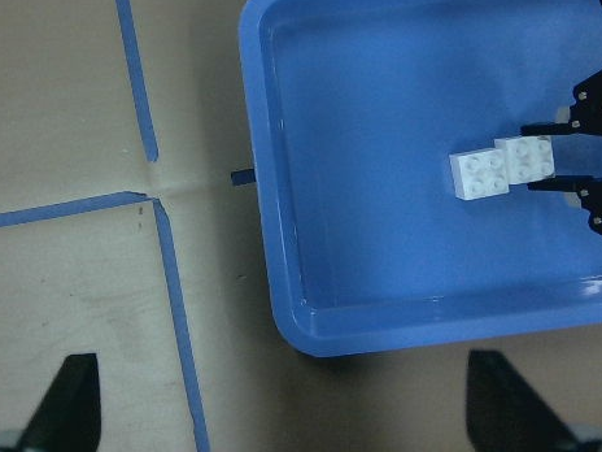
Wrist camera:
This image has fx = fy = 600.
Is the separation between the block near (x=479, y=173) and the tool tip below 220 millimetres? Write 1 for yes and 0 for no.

0

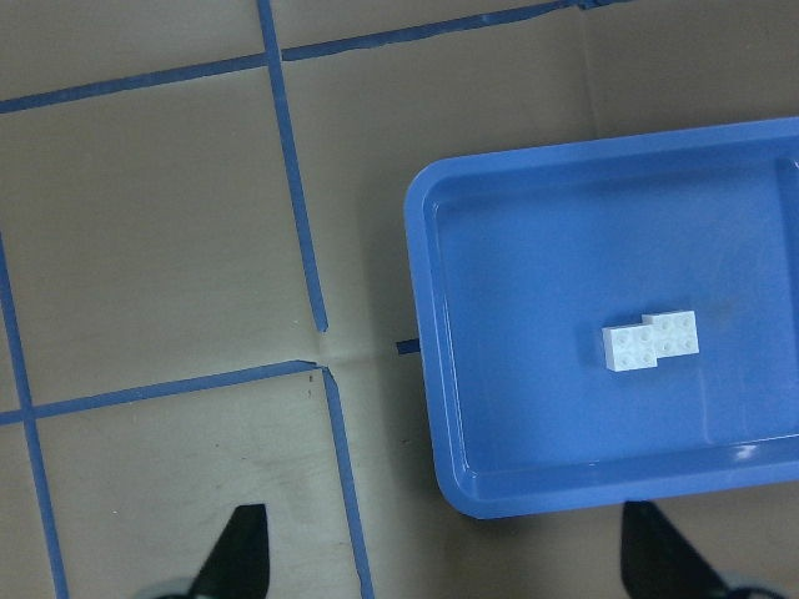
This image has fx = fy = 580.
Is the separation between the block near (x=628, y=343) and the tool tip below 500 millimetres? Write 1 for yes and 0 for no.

1

